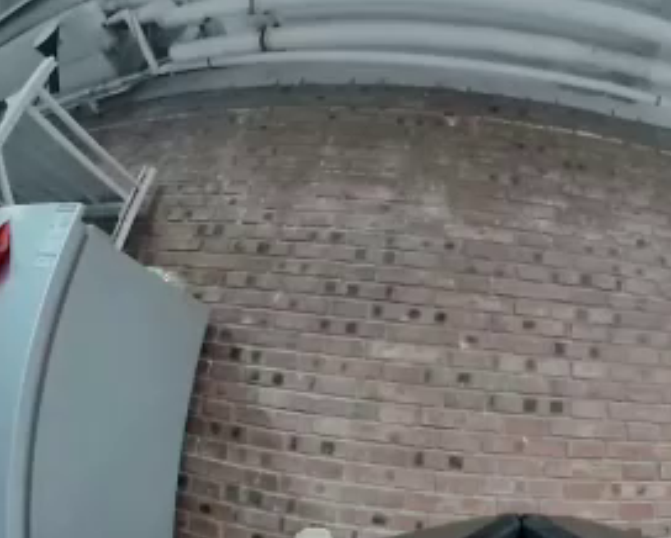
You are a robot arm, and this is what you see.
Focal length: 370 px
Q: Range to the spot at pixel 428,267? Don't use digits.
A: one hundred thirteen centimetres
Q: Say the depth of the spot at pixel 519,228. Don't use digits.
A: one hundred ten centimetres
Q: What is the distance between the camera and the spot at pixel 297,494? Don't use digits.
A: ninety-eight centimetres
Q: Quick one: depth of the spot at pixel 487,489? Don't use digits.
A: eighty-one centimetres
